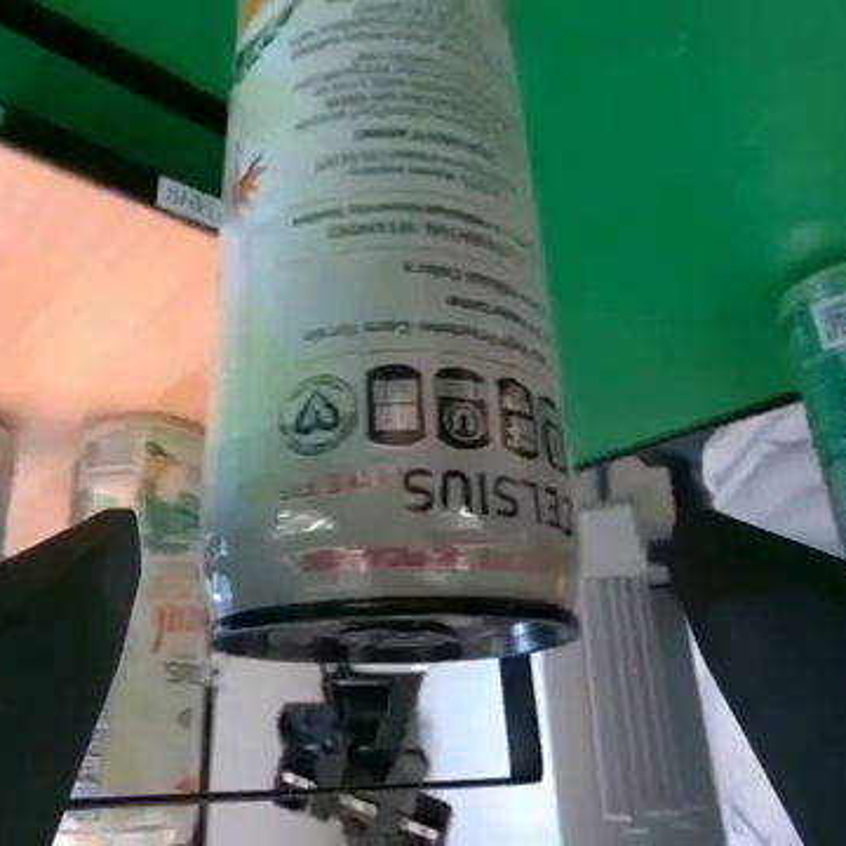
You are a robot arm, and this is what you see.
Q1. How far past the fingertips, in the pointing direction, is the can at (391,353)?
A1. 0.5cm.

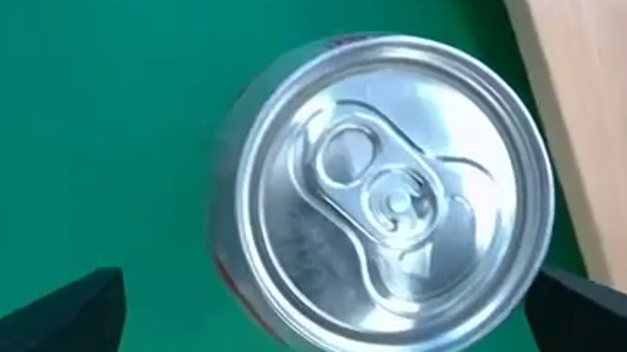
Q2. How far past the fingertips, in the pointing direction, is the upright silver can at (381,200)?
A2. 1.5cm.

